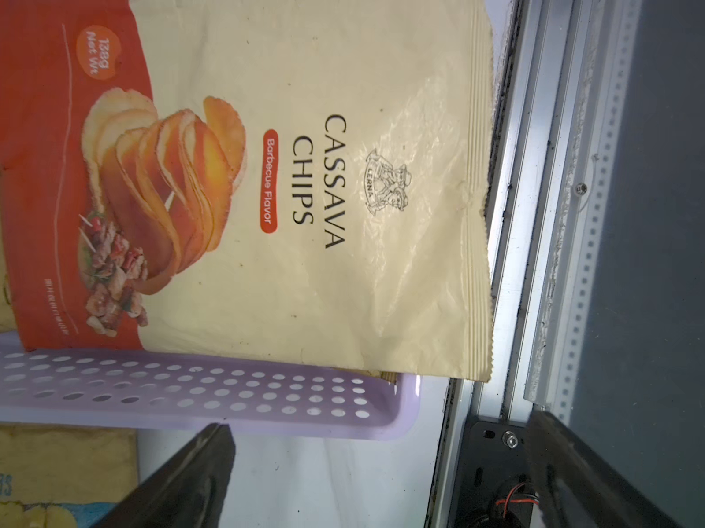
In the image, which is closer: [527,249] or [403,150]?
[403,150]

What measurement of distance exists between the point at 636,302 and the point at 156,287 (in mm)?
380

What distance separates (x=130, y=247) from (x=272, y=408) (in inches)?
4.25

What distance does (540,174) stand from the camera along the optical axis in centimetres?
25.3

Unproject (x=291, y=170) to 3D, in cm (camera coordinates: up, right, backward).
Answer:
(4.3, -2.9, -14.6)

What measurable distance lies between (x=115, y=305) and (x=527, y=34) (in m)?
0.353

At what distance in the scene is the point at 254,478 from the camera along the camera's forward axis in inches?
9.30

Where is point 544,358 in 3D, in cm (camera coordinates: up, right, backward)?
(-8.0, 17.2, -26.1)

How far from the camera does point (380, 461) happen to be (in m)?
0.248

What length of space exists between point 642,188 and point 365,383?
0.982ft

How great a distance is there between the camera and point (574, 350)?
0.262 meters

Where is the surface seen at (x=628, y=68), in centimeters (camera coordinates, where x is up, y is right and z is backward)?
(16.3, 24.6, -25.6)

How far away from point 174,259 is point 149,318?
0.115ft

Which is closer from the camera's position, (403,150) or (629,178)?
(403,150)

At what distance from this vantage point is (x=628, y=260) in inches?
10.36

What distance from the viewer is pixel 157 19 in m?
0.148

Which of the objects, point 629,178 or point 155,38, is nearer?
point 155,38

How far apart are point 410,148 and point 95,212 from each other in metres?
0.164

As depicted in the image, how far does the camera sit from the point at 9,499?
0.661 feet

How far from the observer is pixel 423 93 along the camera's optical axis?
0.458 feet

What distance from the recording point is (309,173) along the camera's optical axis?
0.145 metres
